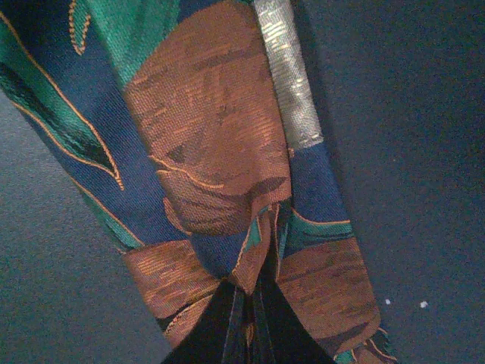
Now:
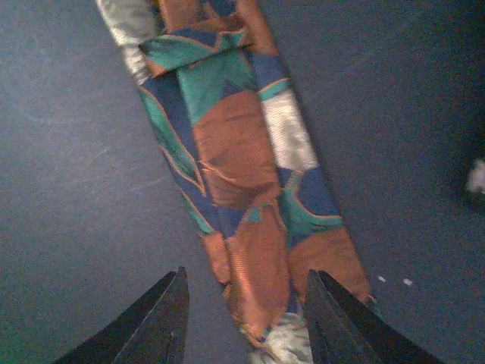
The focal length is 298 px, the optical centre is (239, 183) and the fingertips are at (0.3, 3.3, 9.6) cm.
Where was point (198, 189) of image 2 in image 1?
[107, 178]
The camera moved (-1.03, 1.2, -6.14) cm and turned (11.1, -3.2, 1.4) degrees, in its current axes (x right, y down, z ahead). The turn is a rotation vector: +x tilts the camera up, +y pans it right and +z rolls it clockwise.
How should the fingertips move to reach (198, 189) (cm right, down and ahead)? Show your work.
Match in image 1: (107, 178)
Lens distortion: small
Corrected for the turn = (107, 178) rotated by (-11.1, 3.2, -1.4) degrees = (125, 239)
Parallax in x = 125 − 198 = -73 px
Pixels from centre = 125 − 239 = -114 px
Depth = (focal length × move right − pixels from centre × move ahead) ÷ parallax = (298 × (-1.03) − (-114) × (-6.14)) ÷ (-73) = (-306.94 − 699.96) ÷ (-73) = -1006.9 ÷ (-73) = 13.8 cm
Right of the camera = (x − centre x) × depth ÷ focal length = (198 − 239) × 13.8 ÷ 298 = -1.9 cm
Down from the camera = (y − centre y) × depth ÷ focal length = (189 − 183) × 13.8 ÷ 298 = 0.3 cm
Offset = (right, down, depth) − fingertips = (-1.9, 0.3, 13.8) − (0.3, 3.3, 9.6) = (-2.2, -3.0, 4.2) cm
Between the fingers? no
